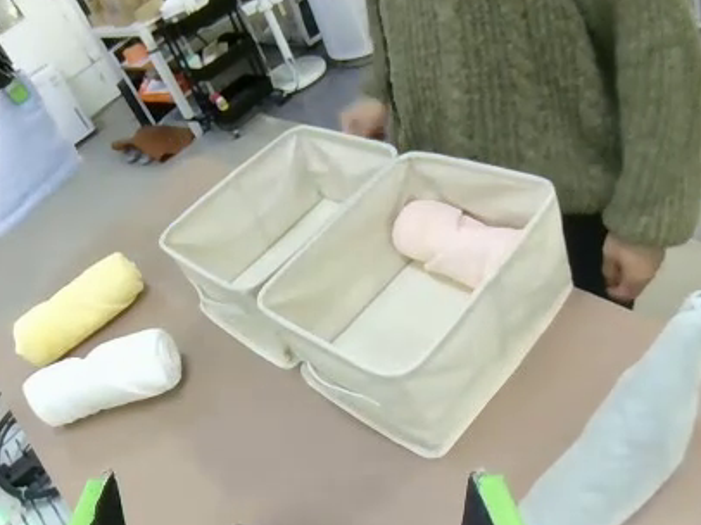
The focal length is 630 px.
The camera's distance to the surface at [422, 366] comes out to 21 inches.
The direct distance between the pale grey-blue cone at [624, 434] and the pink roll at [458, 242] works out to 13 inches.
In the depth comparison of the pale grey-blue cone at [624, 434] and the surface at [525, 360], the closer one is the pale grey-blue cone at [624, 434].
The straight-line distance between the surface at [111, 196] and the surface at [330, 356] is 121 inches.
The depth at the pink roll at [458, 242] is 28 inches.
Between the surface at [111, 196] and the surface at [679, 456], the more distant from the lens is the surface at [111, 196].
